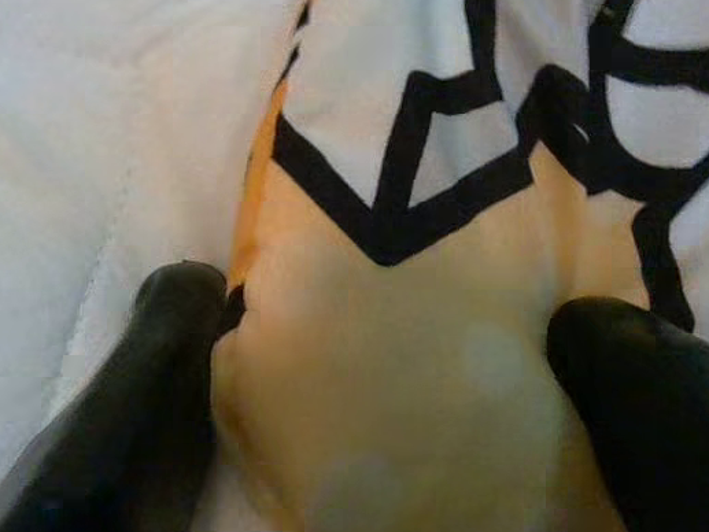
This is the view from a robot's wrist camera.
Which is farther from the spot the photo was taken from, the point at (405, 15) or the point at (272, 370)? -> The point at (405, 15).
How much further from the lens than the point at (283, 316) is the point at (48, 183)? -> ~2.4 centimeters.
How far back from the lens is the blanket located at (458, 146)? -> ~9.1 centimeters.
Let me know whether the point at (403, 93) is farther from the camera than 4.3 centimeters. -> Yep.
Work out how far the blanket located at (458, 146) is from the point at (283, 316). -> ~4.1 centimeters.
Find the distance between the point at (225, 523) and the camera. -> ~8.2 centimeters.
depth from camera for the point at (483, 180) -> ~9.1 centimeters.
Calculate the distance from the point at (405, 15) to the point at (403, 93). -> ~1.3 centimeters.
